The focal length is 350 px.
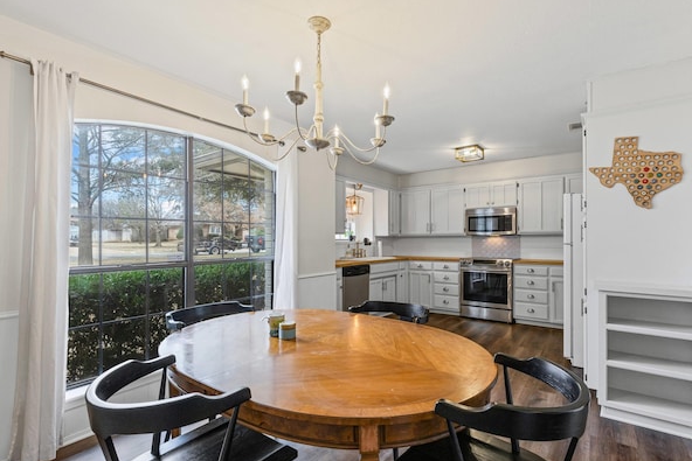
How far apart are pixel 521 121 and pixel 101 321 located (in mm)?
4067

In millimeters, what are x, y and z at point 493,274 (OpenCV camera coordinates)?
(2186, 658, 5067)

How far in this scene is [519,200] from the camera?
5145mm

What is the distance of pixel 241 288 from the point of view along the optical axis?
3.33m

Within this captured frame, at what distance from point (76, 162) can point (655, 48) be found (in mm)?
3768

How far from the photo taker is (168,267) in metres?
2.77

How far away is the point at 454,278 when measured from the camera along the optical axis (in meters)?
5.47

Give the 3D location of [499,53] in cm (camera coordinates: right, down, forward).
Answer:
(100, -115, 225)

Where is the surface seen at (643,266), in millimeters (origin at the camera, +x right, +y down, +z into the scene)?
(2108, 258, 2403)

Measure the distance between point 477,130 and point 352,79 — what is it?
184 centimetres

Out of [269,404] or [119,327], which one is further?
[119,327]

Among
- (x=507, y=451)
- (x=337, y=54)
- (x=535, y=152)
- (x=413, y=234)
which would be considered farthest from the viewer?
(x=413, y=234)

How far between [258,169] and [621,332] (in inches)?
132

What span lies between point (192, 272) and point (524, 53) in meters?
2.92

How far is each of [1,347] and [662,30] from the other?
4095 millimetres

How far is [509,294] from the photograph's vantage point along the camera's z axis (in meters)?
4.93

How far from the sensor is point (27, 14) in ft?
6.43

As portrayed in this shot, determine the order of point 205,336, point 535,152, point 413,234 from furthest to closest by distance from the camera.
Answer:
point 413,234
point 535,152
point 205,336

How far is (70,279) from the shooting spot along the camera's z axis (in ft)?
7.48

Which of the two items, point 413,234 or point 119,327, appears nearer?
point 119,327

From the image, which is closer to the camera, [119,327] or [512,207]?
[119,327]

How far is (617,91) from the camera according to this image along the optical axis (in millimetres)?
2535

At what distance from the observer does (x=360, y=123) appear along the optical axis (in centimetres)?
359
